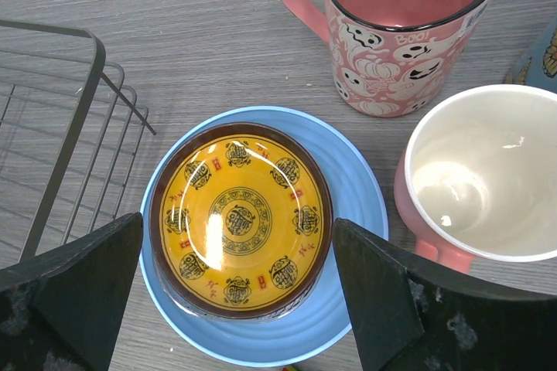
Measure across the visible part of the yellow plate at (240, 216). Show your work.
Physical size ≈ 15.0 cm
Edges: (241, 123), (241, 318)
Size in the image = 318 - 123 = 195 px
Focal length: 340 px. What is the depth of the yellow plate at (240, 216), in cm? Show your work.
Depth = focal length × physical size / size in the image = 340 × 15.0 / 195 = 26.2 cm
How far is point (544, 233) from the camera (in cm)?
15.8
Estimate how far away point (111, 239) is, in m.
0.118
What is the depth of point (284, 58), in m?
0.307
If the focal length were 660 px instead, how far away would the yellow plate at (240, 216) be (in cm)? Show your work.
Depth = focal length × physical size / size in the image = 660 × 15.0 / 195 = 50.8 cm
